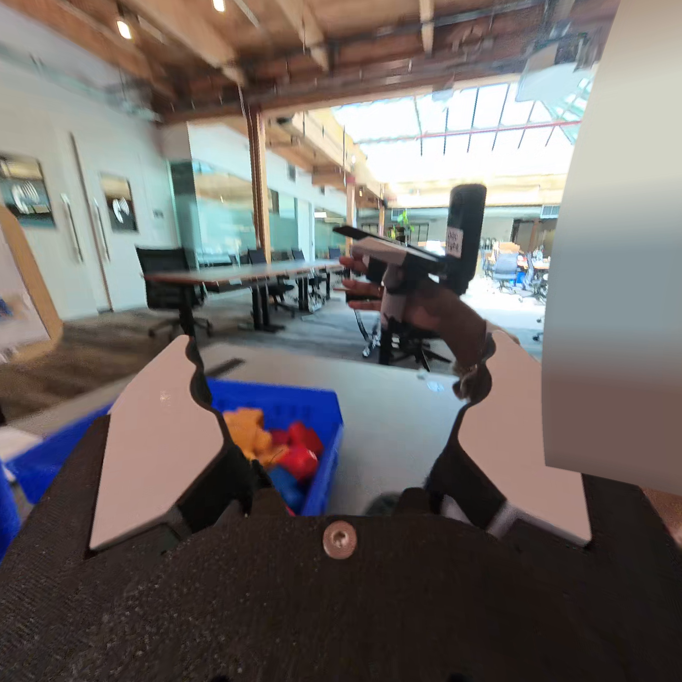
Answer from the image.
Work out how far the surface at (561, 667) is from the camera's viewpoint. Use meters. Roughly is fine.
0.04m
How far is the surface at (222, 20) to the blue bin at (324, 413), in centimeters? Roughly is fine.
483cm
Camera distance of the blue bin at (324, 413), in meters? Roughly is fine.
0.42m
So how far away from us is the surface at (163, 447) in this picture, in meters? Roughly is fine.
0.07m
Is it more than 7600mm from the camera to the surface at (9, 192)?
no
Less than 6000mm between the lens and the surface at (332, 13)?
yes
